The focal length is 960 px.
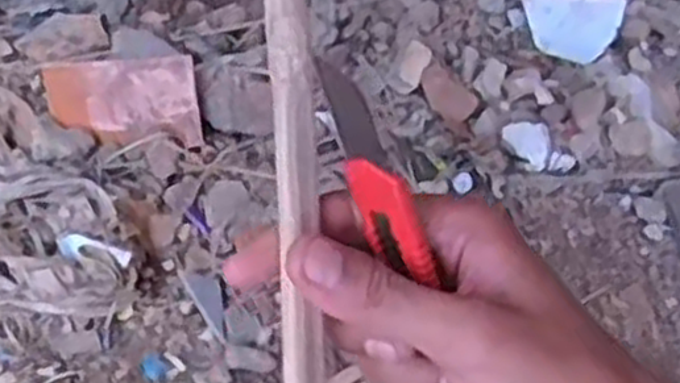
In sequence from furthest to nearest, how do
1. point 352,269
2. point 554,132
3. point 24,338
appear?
1. point 554,132
2. point 24,338
3. point 352,269

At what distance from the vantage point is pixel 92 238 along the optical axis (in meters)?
1.128

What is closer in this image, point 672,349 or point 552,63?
point 672,349

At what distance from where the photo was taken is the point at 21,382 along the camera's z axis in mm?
1077

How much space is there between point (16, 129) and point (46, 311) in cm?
29.5

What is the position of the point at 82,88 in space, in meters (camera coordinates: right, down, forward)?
(-0.338, -0.134, 1.284)

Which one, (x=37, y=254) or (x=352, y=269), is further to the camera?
(x=37, y=254)

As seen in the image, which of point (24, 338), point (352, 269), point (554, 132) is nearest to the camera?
point (352, 269)

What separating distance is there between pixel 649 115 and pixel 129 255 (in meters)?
0.731

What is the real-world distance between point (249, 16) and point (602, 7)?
0.544 meters

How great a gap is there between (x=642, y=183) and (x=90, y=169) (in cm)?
73.2

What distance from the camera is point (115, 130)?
1.273 meters

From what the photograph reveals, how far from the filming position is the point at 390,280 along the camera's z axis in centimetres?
30.6

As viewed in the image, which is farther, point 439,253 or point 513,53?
point 513,53

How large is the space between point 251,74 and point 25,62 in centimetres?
34.4

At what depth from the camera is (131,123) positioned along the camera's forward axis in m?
1.275

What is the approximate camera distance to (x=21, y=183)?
1.180 metres

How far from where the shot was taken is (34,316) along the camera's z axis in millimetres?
1113

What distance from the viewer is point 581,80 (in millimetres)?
1396

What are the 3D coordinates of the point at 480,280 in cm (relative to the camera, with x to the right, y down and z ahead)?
(4.8, 3.1, 32.5)

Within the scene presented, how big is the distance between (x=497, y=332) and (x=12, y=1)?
1.383 meters

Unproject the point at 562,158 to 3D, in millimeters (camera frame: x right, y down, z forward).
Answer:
(309, -45, 1338)

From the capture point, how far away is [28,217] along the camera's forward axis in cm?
114.6
